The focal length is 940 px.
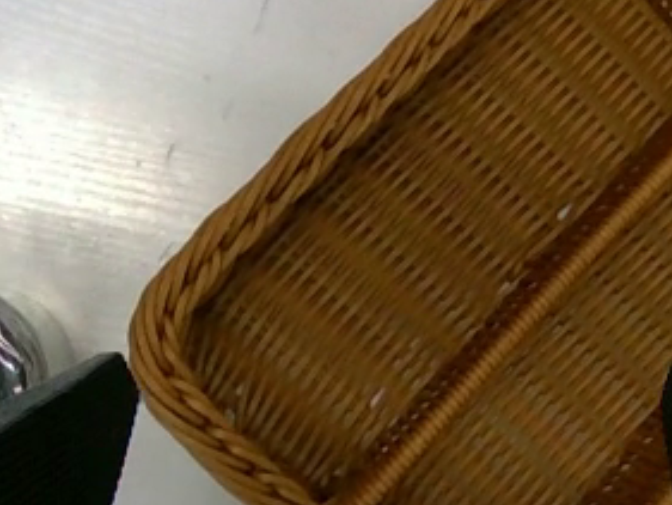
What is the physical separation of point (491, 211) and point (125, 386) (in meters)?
0.25

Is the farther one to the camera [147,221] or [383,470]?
[147,221]

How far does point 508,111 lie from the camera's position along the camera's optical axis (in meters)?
0.38

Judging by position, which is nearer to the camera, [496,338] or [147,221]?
[496,338]

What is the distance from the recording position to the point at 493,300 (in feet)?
1.23

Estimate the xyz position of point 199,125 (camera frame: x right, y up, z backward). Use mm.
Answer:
(-51, 48, -365)

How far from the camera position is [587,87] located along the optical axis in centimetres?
38.7

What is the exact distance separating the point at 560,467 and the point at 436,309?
0.08m

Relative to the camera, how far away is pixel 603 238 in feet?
1.07

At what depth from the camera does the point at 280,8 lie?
1.221 feet

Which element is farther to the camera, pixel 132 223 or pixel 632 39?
pixel 632 39

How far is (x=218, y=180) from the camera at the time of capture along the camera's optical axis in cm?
36.5

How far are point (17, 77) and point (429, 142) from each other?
0.510ft

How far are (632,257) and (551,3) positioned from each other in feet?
0.37

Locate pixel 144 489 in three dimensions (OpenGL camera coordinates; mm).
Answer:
(-70, -88, -355)

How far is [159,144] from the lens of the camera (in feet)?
1.19

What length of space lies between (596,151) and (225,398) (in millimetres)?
182

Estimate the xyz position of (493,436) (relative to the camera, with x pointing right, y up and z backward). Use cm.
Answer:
(6.4, -7.4, -37.2)

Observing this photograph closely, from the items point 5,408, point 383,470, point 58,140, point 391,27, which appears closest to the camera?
point 5,408

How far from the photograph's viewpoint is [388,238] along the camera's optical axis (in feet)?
1.21

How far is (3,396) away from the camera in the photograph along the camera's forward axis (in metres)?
0.24

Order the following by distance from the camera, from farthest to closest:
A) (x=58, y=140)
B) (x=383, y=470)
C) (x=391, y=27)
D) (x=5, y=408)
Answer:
(x=391, y=27), (x=58, y=140), (x=383, y=470), (x=5, y=408)

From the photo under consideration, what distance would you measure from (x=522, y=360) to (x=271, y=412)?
0.10 metres
